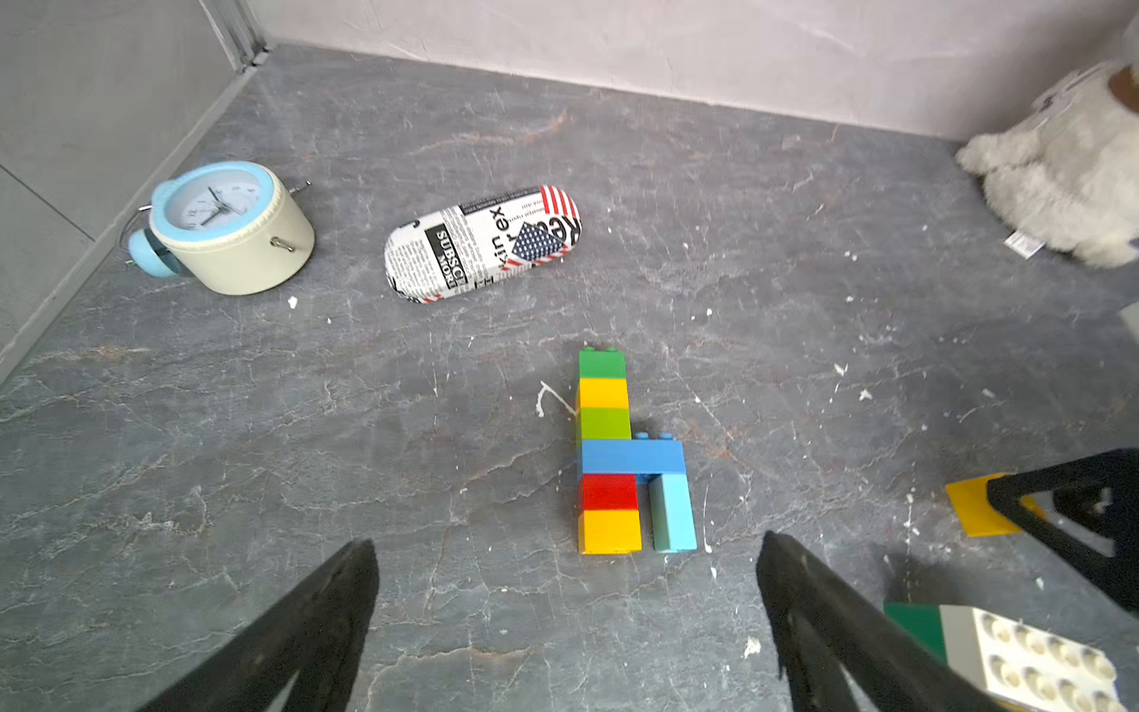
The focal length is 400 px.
The direct distance between the yellow brick near <607, 530> and the alarm clock near <231, 231> works out to 29.9cm.
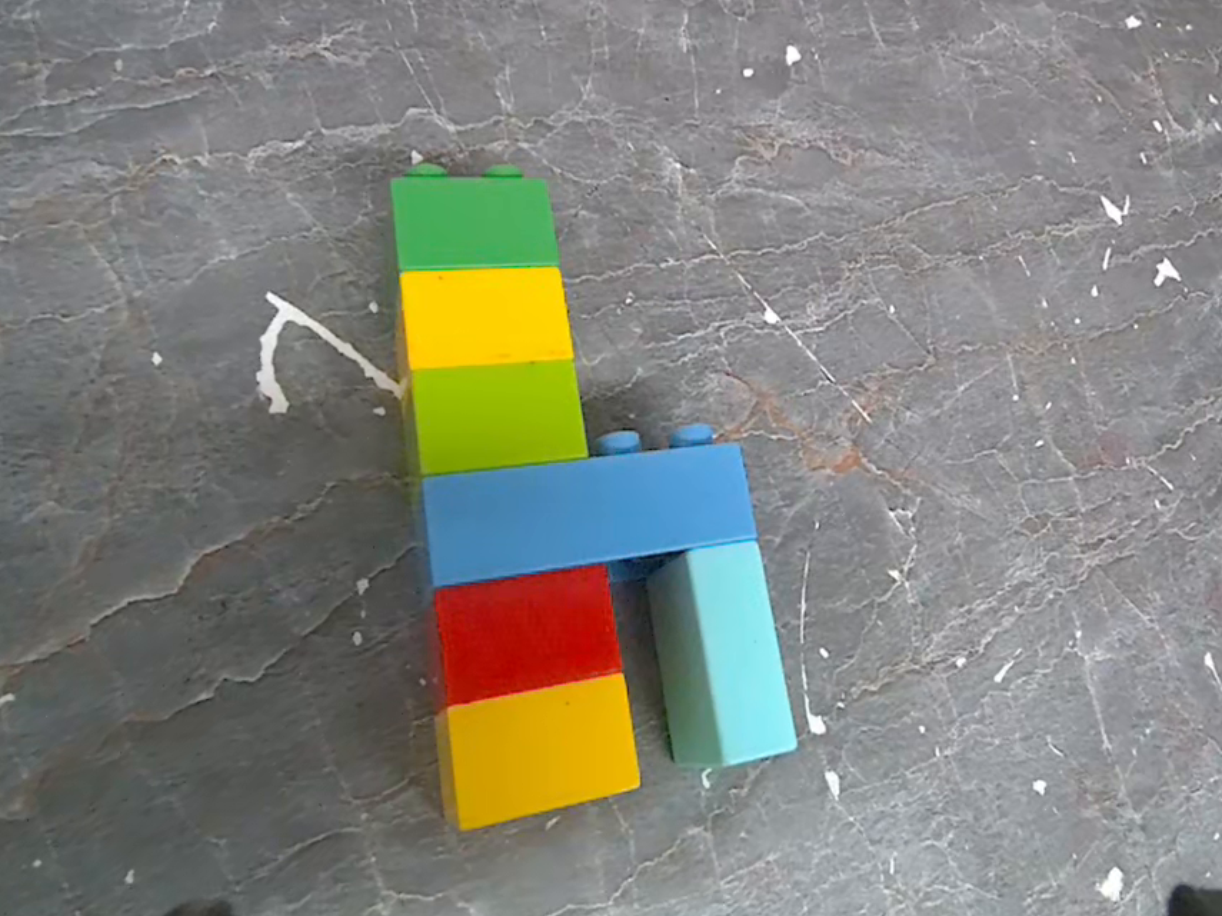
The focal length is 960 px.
The direct distance between the blue brick near <709, 593> and the yellow brick near <538, 749> works out to 4.2cm.
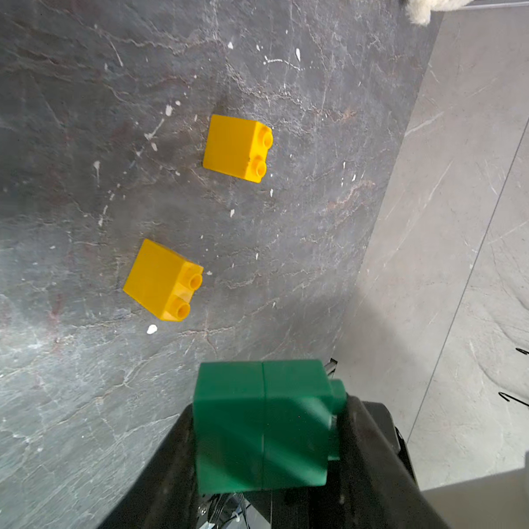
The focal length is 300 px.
The direct distance between the yellow brick near <164, 280> and the green lego brick near <229, 403> works out to 9.8cm.
